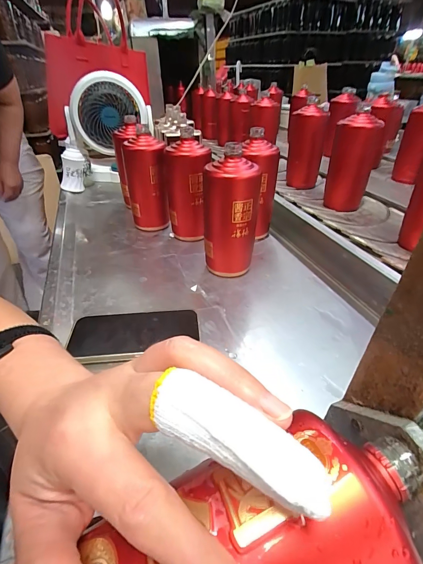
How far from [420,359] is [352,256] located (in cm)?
36.9

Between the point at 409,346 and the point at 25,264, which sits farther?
the point at 25,264

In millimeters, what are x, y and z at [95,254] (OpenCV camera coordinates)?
(-215, -51, 553)

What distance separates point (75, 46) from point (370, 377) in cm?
105.7

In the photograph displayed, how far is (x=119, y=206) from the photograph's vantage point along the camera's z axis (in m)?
0.732

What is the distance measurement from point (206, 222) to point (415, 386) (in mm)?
424

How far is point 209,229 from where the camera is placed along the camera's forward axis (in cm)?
52.4

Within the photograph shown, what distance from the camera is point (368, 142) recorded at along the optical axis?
573 mm

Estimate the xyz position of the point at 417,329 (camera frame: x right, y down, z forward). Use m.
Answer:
(0.099, 0.023, 0.144)

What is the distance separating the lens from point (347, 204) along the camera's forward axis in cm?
64.7

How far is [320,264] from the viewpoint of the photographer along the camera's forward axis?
1.826ft

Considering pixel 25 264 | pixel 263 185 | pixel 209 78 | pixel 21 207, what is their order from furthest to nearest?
1. pixel 209 78
2. pixel 25 264
3. pixel 21 207
4. pixel 263 185

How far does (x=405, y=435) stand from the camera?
0.149 meters

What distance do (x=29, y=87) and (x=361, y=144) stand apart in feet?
5.181

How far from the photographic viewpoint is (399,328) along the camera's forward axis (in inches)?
6.03

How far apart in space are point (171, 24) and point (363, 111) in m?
1.088

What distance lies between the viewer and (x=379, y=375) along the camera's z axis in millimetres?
171

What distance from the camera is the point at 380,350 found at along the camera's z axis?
16.6cm

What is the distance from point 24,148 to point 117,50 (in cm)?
43.1

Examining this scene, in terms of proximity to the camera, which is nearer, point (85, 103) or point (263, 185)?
point (263, 185)

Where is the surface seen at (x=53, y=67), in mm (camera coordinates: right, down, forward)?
(-482, -653, 912)

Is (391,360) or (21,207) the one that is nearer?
(391,360)

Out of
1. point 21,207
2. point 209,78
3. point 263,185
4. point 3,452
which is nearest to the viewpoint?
point 3,452
